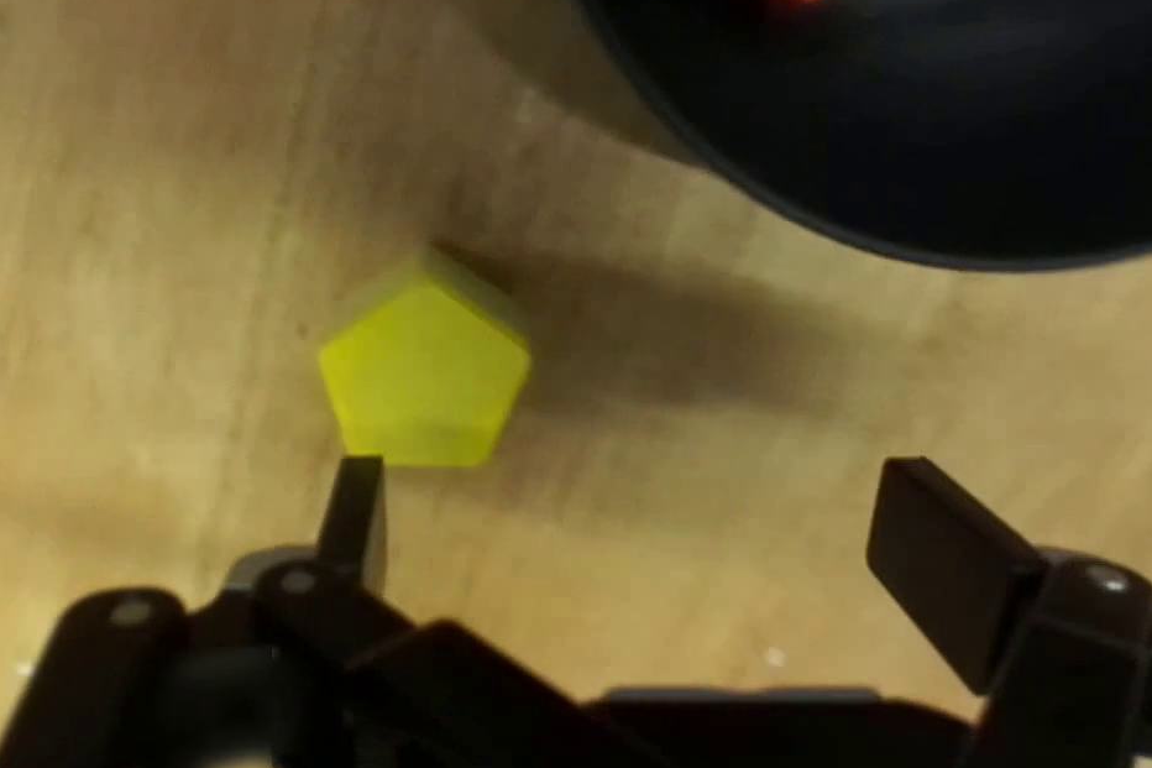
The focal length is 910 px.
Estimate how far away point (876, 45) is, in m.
0.183
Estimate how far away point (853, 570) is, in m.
0.241
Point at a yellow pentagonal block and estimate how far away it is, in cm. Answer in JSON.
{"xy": [425, 361], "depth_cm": 17.1}
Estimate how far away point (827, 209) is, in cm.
14.2
